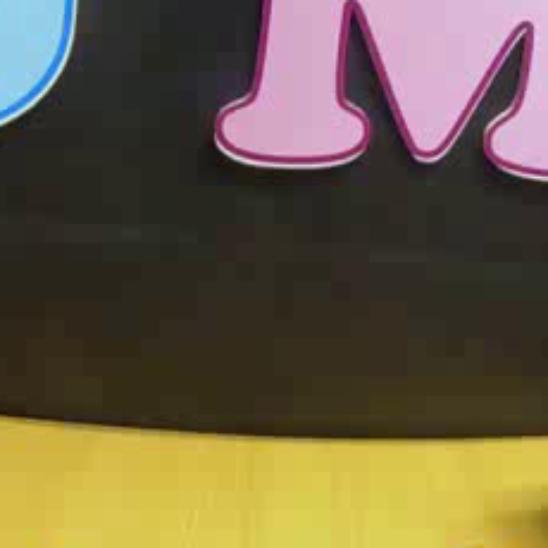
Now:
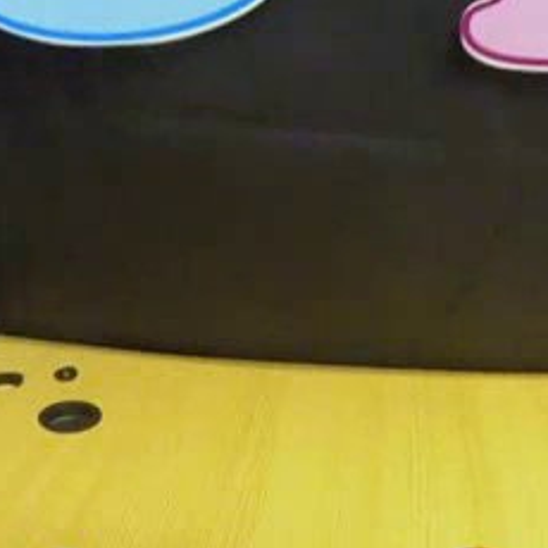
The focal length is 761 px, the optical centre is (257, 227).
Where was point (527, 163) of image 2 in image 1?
[284, 248]
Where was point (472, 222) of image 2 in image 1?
[236, 302]
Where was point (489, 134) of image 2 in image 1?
[254, 223]
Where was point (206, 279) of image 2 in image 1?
[1, 349]
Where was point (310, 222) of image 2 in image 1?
[87, 301]
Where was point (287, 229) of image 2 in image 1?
[67, 307]
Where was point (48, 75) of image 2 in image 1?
out of view
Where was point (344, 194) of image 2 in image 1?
[115, 276]
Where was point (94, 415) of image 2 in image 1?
out of view
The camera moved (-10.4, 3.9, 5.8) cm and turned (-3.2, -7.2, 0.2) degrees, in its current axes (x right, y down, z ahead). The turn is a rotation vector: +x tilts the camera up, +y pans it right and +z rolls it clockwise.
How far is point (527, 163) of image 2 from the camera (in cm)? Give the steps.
Same point in image 1: (284, 248)
Lens distortion: too large to triangulate
Estimated depth ≈ 54.1 cm
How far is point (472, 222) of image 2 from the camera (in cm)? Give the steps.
Same point in image 1: (236, 302)
Lens distortion: too large to triangulate
Estimated depth ≈ 56.7 cm
